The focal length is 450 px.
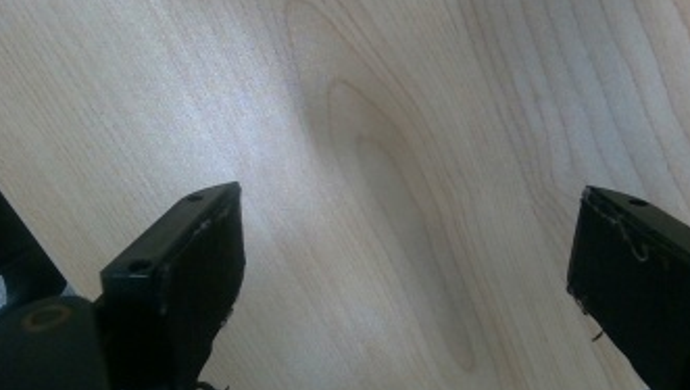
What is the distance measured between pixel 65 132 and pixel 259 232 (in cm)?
7.6

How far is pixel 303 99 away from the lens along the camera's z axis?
15.7cm

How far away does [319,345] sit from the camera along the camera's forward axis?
18.2 centimetres

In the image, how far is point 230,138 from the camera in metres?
0.161

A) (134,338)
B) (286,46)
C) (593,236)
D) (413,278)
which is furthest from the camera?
(413,278)

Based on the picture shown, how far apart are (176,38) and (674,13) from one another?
167mm

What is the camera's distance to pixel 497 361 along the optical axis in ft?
0.601

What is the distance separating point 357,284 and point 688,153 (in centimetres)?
13.1

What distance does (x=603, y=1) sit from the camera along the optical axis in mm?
145

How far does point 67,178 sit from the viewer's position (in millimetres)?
166

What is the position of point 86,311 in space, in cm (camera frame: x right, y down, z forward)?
(-3.7, 1.7, 6.7)

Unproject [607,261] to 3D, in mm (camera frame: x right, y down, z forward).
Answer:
(51, 13, 87)

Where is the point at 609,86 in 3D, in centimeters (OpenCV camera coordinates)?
(9.2, -3.8, 15.3)

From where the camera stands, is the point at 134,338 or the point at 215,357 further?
the point at 215,357

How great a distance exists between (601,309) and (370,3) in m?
0.113

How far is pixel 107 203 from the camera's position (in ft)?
0.552

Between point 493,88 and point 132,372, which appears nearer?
point 132,372

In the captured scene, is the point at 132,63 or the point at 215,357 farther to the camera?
the point at 215,357

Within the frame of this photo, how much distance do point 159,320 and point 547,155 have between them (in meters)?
0.140

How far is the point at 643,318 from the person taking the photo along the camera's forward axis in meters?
0.077

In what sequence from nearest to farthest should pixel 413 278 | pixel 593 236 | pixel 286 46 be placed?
pixel 593 236
pixel 286 46
pixel 413 278

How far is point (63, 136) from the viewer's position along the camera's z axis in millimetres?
162

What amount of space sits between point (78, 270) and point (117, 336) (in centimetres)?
12.6
